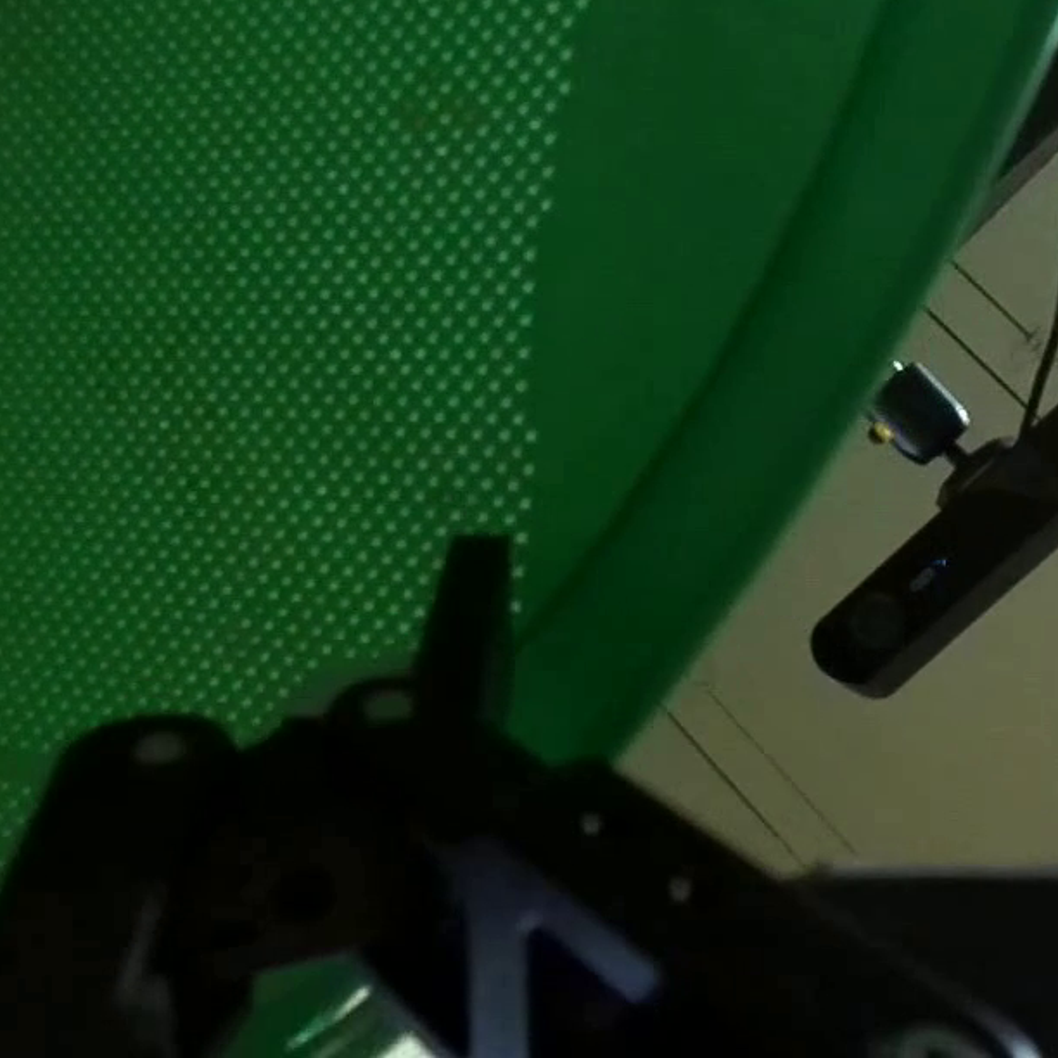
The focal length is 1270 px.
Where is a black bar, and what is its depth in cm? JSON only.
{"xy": [1020, 503], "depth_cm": 42.9}
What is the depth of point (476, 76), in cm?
18.0
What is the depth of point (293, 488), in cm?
18.6
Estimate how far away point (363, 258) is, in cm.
18.4
